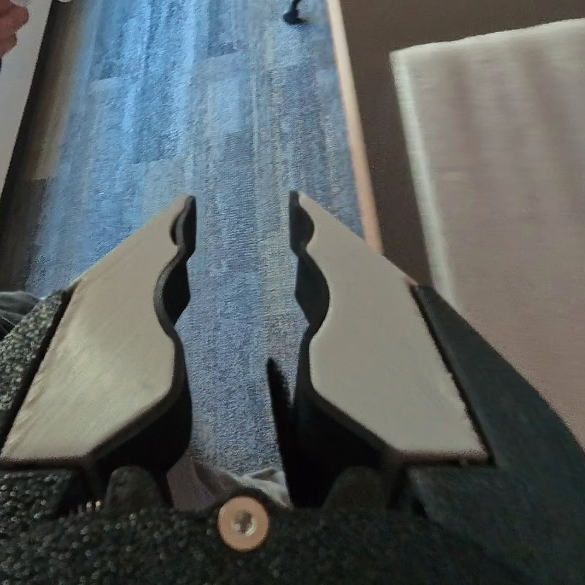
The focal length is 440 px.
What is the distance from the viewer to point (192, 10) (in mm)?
1837

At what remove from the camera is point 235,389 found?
4.240 ft

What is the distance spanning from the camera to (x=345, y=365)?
0.080 m

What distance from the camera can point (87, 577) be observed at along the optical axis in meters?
0.049

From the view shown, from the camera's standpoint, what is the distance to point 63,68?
72.02 inches

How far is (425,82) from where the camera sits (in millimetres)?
234

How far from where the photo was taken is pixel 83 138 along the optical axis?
1.679 metres

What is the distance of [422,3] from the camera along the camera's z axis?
0.258 m

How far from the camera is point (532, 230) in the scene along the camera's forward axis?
201 mm
